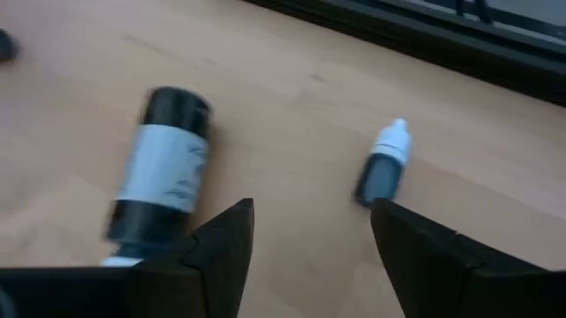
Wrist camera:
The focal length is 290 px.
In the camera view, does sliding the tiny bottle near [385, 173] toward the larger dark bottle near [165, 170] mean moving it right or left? Left
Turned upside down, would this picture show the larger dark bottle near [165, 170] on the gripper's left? No
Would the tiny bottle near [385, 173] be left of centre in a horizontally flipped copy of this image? Yes
